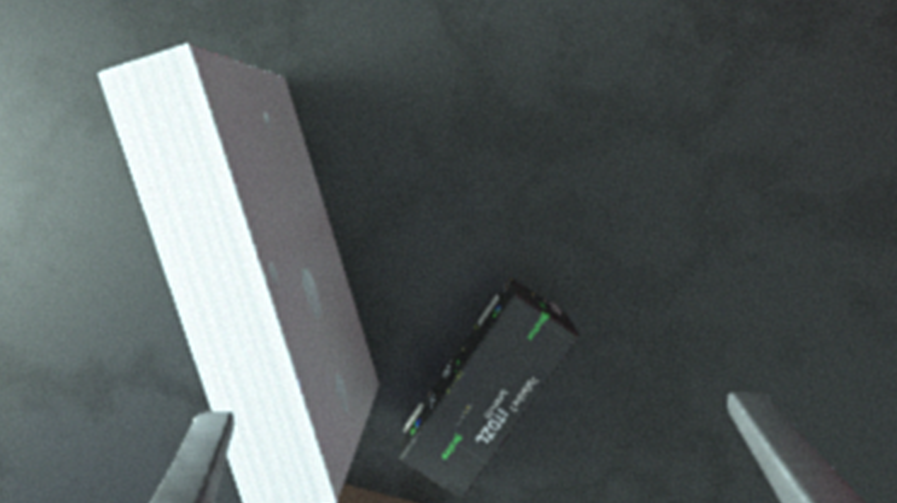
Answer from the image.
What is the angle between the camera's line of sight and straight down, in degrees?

8°

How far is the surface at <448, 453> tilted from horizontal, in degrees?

0°

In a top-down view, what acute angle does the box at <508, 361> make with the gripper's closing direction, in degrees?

54°

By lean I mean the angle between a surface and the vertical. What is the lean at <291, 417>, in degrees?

90°

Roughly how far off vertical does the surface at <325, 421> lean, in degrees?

1°

